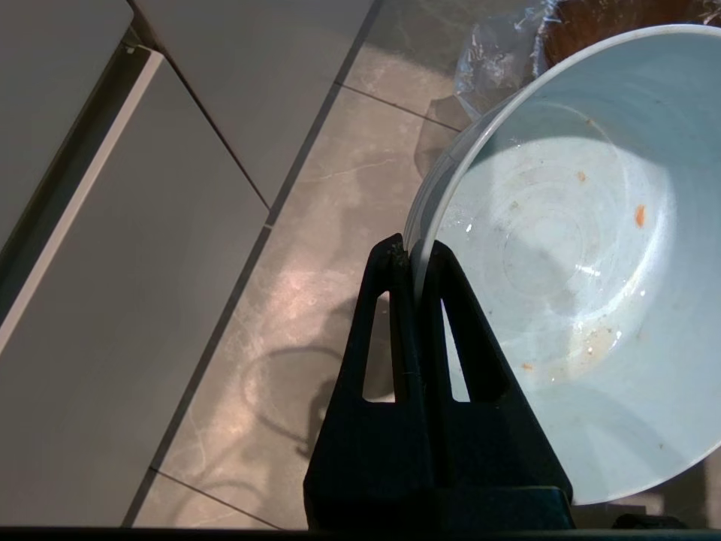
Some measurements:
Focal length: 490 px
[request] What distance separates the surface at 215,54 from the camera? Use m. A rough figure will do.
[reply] Depth: 0.35 meters.
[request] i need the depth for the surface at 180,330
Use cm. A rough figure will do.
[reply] Around 47 centimeters.
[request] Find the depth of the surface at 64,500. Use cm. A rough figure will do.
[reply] The depth is 38 centimeters.
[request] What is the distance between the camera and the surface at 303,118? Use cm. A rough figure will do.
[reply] The camera is 58 centimeters from the surface at 303,118.
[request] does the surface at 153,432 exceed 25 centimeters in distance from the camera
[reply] Yes
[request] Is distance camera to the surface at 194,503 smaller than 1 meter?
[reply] Yes
